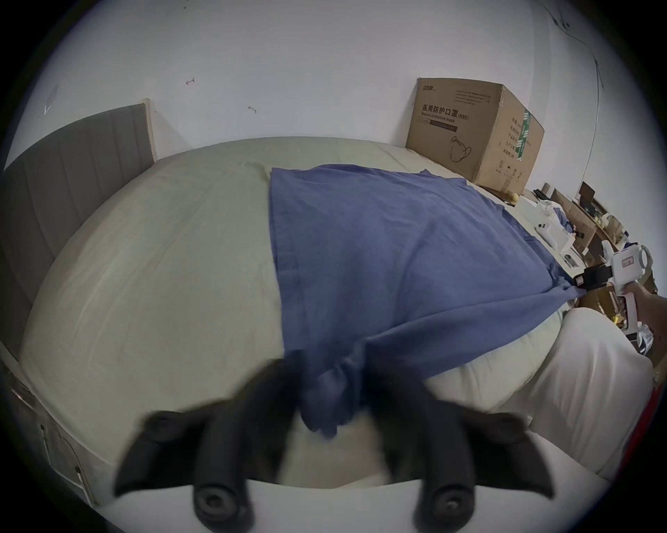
Looking at this photo, would you say pixel (436,218) is nearer to the camera than pixel (421,158)?
Yes.
How far off is pixel (430,250) from whoever took this picture? Give it in inches.
The range from the camera to pixel (430,250) is 9.3 inches.
Given pixel (203,205) and pixel (282,306), return the one closer to the camera.
Comparing how far pixel (203,205) and pixel (282,306) are from the camera, the nearer is pixel (282,306).
What's the distance from my viewpoint to pixel (255,124)? Give it in inches.
Looking through the camera, pixel (255,124) is about 31.4 inches away.
Please tell me the depth of pixel (340,317) as seen from the camera. Give it in inches.
Pixel (340,317) has a depth from the camera of 6.4 inches.
How far apart, point to point, are pixel (255,124) and pixel (436,218)? Give it in inches.
The distance of pixel (255,124) from pixel (436,218) is about 39.7 inches.
